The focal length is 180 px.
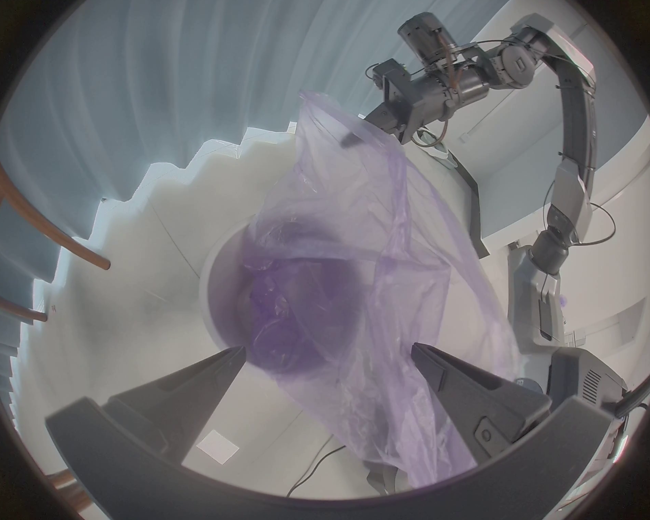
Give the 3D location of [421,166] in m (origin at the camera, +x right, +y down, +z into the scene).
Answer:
(0.664, -0.646, 1.037)

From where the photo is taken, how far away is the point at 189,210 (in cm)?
41.6

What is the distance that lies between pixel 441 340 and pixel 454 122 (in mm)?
1863

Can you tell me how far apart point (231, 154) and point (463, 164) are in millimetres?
1964

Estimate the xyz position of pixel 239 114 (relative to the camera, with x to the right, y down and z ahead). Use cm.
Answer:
(-26.4, -44.9, 41.4)

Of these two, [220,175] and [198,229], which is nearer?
[198,229]

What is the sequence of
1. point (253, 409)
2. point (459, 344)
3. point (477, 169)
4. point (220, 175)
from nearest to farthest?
1. point (253, 409)
2. point (220, 175)
3. point (459, 344)
4. point (477, 169)

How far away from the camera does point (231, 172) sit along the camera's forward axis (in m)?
0.507

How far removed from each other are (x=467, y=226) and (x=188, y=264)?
1.535 meters

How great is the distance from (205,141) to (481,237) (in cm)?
148.2

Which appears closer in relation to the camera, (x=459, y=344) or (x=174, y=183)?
(x=174, y=183)

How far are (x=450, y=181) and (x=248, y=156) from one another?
146.5 cm

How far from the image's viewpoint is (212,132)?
439mm

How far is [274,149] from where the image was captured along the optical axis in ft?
1.994

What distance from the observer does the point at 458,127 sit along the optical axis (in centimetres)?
115.2

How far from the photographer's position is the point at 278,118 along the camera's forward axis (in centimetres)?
55.1

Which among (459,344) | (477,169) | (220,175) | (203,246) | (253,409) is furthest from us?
(477,169)

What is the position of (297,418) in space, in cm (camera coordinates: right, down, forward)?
(-6.8, 39.4, 34.3)

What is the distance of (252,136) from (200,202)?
36.4 centimetres

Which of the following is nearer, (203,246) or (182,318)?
(182,318)

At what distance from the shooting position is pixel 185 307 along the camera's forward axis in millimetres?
340

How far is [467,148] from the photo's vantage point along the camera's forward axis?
1.215 meters

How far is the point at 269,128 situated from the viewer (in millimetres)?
575
